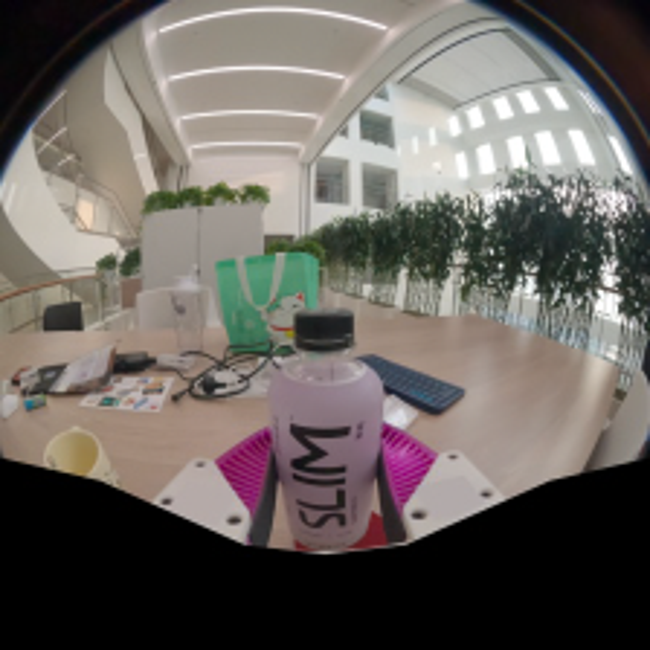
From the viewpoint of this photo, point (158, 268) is 249 centimetres away.
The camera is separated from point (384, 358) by 66 centimetres.
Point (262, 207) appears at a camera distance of 274 centimetres.
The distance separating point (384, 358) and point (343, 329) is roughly 59 centimetres.
